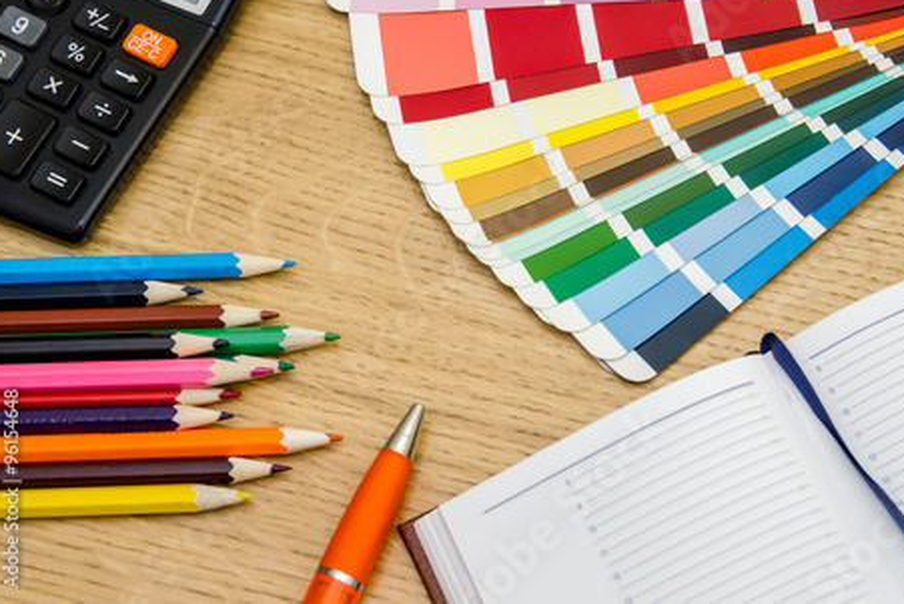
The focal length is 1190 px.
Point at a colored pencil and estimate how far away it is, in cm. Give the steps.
Pixel: (265, 340)
Opposite edges: (187, 332), (337, 338)
Apparent span = √((337 - 187)² + (338 - 332)²) = 150 px
Physical span ≈ 4.1 cm
Distance from the camera = focal length · physical span / apparent span = 1190 · 4.1 / 150 = 32.5 cm
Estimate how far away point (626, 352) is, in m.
0.331
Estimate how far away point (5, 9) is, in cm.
33.7
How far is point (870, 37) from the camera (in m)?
0.364
